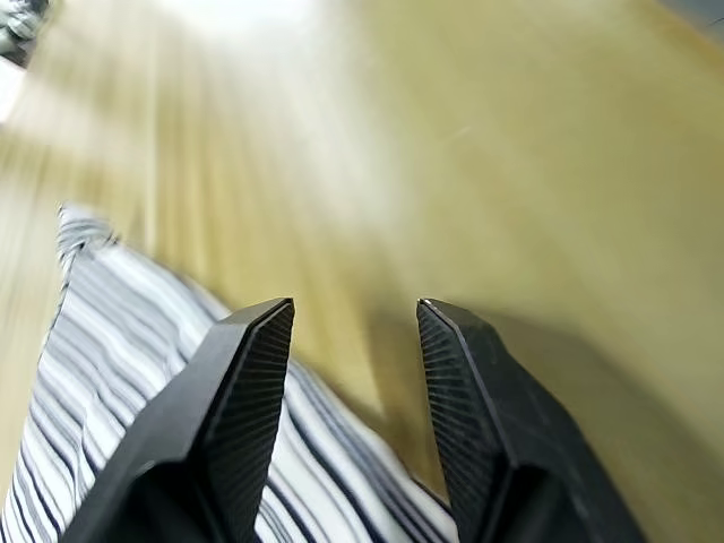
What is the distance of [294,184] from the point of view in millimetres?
154

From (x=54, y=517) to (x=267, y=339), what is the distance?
20.9 centimetres

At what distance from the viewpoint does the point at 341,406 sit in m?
0.11

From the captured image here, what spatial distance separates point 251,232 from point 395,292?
0.275 feet

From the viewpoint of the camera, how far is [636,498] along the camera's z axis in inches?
2.90

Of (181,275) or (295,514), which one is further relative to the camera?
(181,275)

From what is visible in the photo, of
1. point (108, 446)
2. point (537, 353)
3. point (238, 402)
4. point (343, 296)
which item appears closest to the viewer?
point (238, 402)

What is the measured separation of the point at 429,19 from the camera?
0.447 feet

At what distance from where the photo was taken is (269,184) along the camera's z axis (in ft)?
0.54

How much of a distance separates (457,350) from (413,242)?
0.06 m

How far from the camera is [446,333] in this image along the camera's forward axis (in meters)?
0.08

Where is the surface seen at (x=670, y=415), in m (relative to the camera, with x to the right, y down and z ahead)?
(0.067, 0.028, 0.075)

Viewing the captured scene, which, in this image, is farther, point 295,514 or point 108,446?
point 108,446

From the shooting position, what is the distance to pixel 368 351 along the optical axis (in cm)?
11.4

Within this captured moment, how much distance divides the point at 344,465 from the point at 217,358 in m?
0.06

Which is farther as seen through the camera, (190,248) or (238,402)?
(190,248)

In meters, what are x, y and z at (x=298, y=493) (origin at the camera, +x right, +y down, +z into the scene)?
(-0.021, 0.065, 0.109)

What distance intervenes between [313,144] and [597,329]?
13.0 centimetres

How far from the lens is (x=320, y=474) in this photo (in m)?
0.11

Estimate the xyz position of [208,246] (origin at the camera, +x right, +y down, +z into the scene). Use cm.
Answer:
(-8.0, -2.3, 17.8)

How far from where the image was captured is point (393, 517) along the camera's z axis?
0.09 meters

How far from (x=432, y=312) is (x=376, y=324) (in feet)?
0.10

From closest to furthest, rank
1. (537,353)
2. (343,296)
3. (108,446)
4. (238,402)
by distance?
(238,402), (537,353), (343,296), (108,446)
